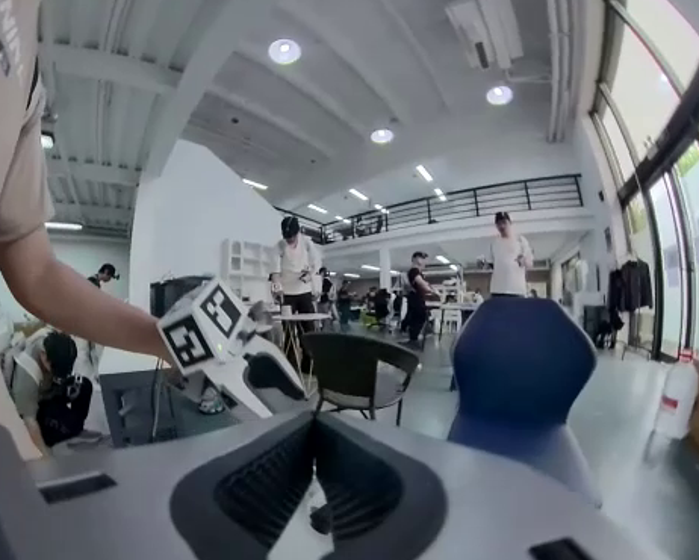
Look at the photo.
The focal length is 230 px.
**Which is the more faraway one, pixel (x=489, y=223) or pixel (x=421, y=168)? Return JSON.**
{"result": "pixel (x=421, y=168)"}

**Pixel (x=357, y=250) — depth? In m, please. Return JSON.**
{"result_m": 6.70}

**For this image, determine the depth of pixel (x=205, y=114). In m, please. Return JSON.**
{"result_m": 4.62}

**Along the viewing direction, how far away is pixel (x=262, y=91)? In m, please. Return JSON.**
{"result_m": 4.52}

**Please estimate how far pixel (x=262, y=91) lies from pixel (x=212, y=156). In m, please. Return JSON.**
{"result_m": 2.56}

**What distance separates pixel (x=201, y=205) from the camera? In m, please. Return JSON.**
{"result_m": 3.34}

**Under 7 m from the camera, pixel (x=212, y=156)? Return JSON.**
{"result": true}

